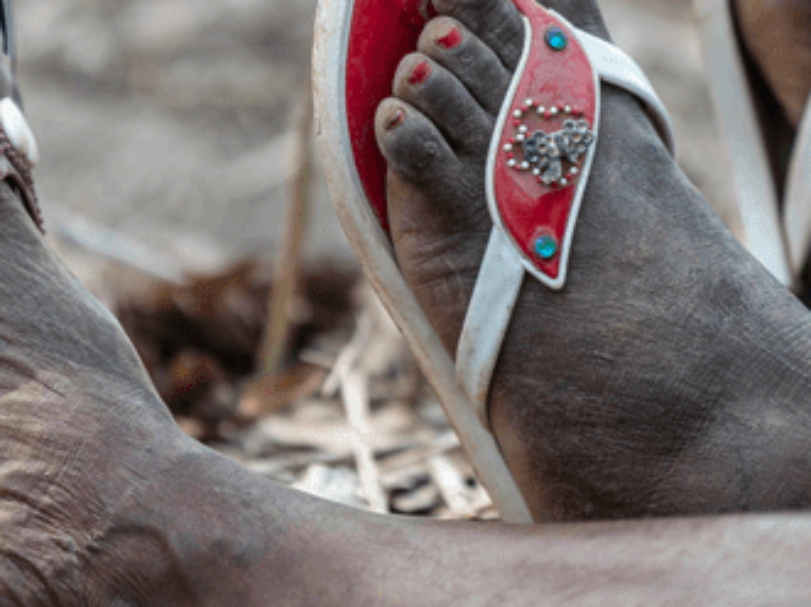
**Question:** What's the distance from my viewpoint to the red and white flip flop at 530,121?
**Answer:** 20.7 in.

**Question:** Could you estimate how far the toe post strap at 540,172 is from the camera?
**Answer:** 20.4 in.

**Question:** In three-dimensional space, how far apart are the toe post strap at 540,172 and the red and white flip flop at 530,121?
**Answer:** 0.6 in.

